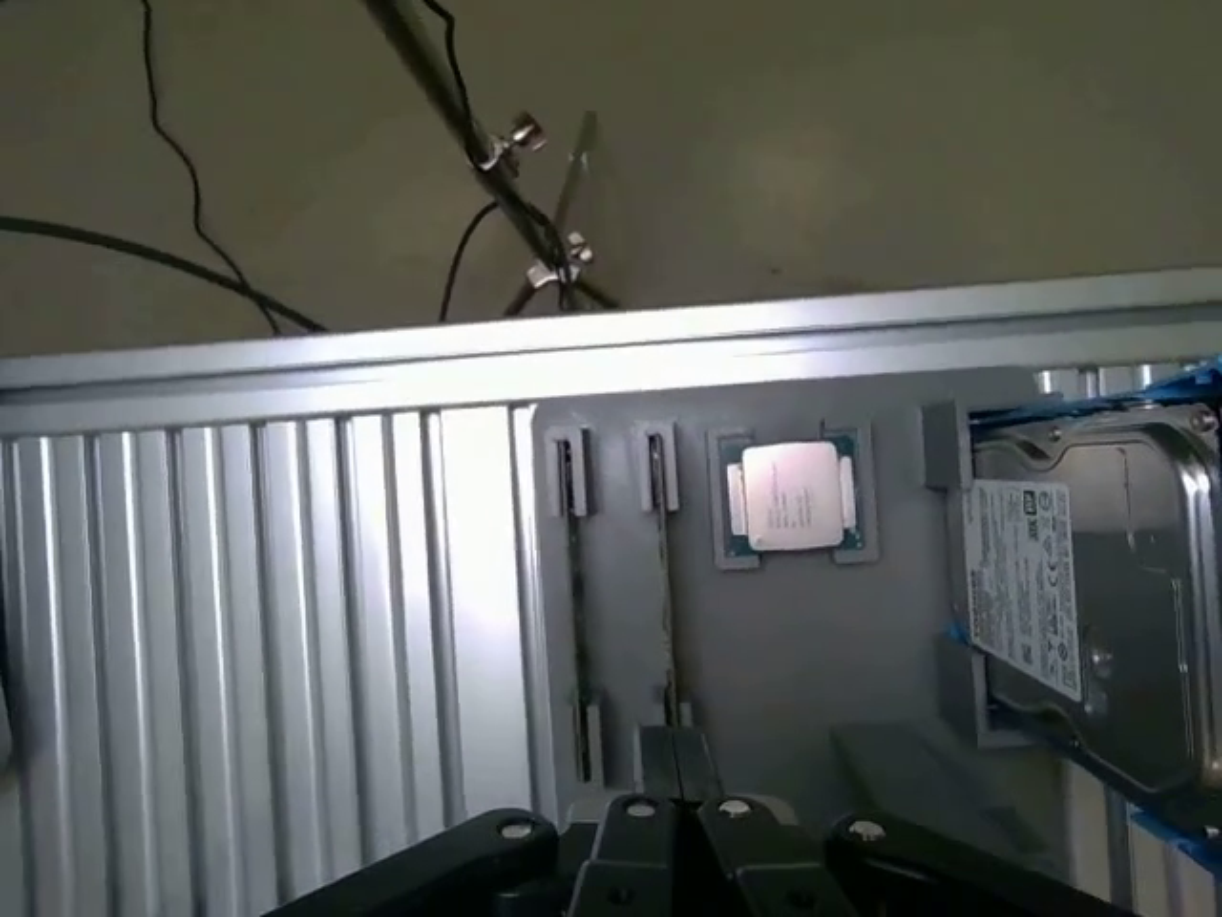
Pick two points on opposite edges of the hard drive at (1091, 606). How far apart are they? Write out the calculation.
Actual span ≈ 9.8 cm
Opposite edges: (1091, 415), (1091, 768)
Apparent span = 768 - 415 = 353 px
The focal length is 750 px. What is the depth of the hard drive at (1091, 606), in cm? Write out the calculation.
Depth = focal length * actual span / apparent span = 750 * 9.8 / 353 = 20.8 cm
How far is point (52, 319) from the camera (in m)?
1.24
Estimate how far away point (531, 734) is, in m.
0.33
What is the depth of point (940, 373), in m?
0.31
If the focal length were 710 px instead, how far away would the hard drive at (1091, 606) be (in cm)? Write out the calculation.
Depth = focal length * actual span / apparent span = 710 * 9.8 / 353 = 19.7 cm
